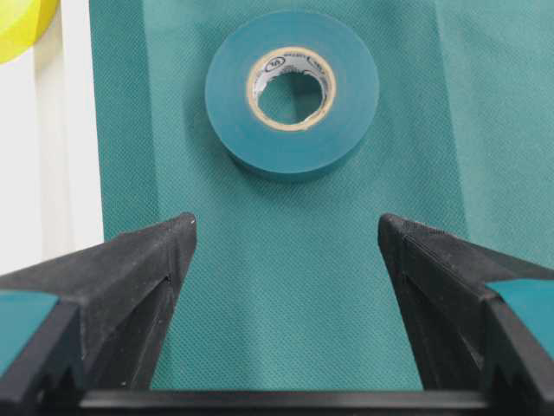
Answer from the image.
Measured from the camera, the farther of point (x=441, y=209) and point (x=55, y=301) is point (x=441, y=209).
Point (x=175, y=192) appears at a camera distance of 24.1 centimeters.
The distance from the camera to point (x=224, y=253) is 23.4 centimeters.
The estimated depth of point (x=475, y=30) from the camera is 24.8 centimeters.
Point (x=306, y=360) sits 22.3 centimeters from the camera.
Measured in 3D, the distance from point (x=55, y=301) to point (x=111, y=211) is 15.3 centimeters.
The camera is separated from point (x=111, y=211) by 24.1 centimeters.
